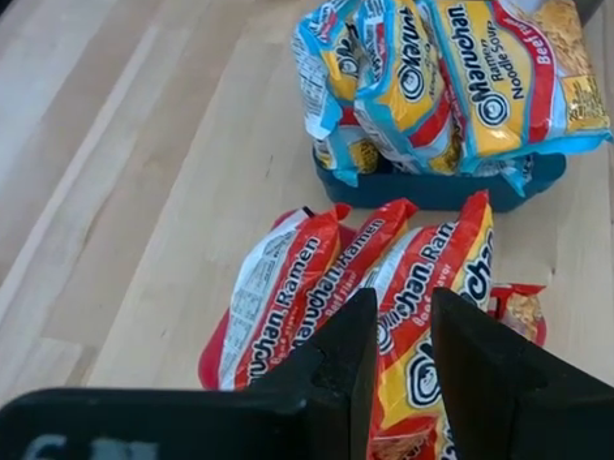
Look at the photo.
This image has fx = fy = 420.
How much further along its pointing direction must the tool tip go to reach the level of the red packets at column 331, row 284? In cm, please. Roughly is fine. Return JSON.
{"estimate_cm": 10}
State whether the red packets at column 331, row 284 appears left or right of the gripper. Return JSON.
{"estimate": "left"}
